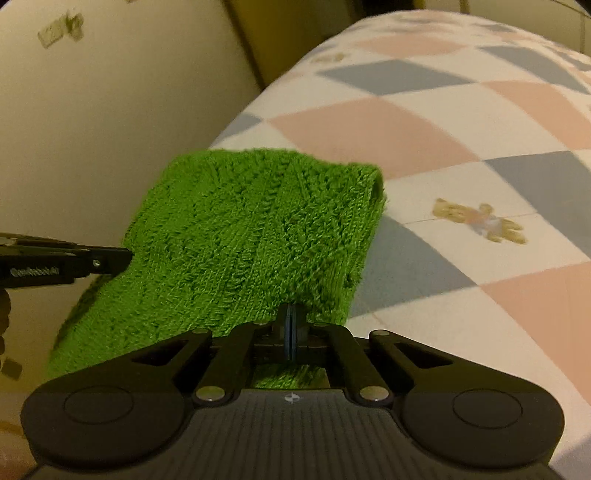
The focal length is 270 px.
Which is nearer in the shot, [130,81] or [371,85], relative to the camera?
[371,85]

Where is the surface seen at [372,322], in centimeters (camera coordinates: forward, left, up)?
(15.0, -4.4, -4.0)

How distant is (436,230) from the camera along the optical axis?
0.595ft

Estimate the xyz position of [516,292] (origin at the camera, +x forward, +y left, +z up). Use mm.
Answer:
(139, -146, -26)

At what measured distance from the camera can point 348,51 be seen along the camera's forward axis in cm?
38.6

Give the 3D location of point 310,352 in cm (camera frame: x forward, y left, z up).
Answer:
(9.4, -0.6, -3.5)

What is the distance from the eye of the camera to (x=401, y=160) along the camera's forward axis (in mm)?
229

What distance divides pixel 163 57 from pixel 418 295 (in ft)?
4.248

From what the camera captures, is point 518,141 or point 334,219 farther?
point 518,141

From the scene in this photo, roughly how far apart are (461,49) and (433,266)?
40.1 cm

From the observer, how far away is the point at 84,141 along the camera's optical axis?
0.734 meters

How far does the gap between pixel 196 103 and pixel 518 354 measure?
1402 mm

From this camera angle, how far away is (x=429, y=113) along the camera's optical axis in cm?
25.0

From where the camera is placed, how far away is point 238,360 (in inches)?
2.87

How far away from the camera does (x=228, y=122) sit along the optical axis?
1.339m

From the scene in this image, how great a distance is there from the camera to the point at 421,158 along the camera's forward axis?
8.88 inches

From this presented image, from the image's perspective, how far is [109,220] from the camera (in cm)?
92.9

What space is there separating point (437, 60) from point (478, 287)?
35.4 cm

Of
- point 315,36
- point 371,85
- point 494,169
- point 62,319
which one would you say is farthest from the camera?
point 315,36

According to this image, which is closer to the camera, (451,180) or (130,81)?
(451,180)

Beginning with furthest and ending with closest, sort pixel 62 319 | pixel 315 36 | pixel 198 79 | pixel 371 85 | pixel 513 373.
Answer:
pixel 315 36, pixel 198 79, pixel 62 319, pixel 371 85, pixel 513 373

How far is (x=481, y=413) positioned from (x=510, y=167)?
10.00 inches

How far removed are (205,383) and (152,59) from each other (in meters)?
1.277
